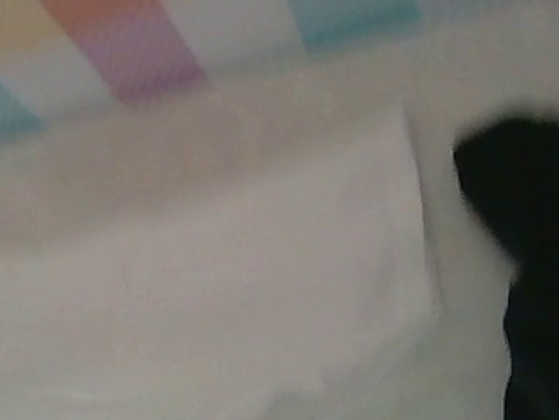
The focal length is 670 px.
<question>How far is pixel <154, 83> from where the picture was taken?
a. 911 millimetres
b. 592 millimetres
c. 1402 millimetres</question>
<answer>b.</answer>
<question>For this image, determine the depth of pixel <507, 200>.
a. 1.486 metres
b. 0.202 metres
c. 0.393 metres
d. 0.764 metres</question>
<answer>c.</answer>
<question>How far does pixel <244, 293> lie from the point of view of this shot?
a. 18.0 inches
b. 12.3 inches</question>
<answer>a.</answer>
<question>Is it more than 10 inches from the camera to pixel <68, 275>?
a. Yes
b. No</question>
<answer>a.</answer>
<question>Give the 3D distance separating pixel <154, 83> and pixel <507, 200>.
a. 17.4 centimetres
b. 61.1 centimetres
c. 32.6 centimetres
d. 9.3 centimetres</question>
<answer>c.</answer>
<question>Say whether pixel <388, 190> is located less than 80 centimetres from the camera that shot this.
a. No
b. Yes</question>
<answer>b.</answer>
